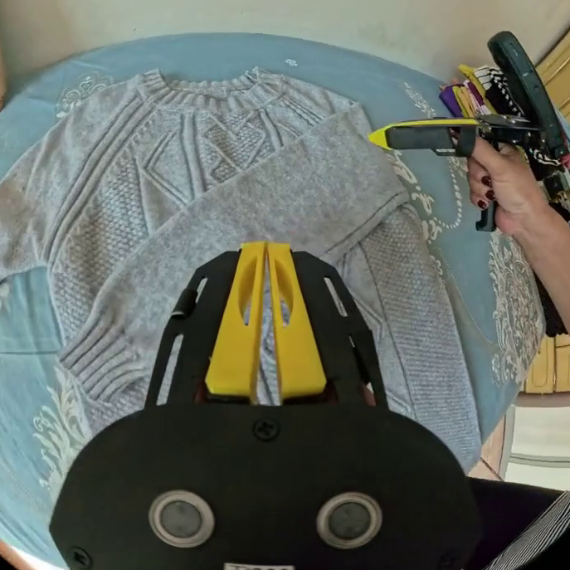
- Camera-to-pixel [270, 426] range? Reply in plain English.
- The camera is separated from pixel [270, 426] by 5.3 centimetres.
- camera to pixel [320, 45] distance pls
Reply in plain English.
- Judging by eye, pixel [320, 45] is 34.7 centimetres from the camera.
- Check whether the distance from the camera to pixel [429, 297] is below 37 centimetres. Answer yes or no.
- Yes
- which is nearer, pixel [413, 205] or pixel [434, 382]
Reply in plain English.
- Depth-wise, of pixel [413, 205] and pixel [434, 382], the nearer is pixel [434, 382].
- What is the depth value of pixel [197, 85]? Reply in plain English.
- From where the picture was taken, pixel [197, 85] is about 23.7 centimetres away.
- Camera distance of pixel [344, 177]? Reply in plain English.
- Pixel [344, 177] has a depth from the camera of 26.5 centimetres.
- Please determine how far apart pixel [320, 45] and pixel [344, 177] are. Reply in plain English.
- As the crow flies, pixel [320, 45] to pixel [344, 177] is 41.8 centimetres.
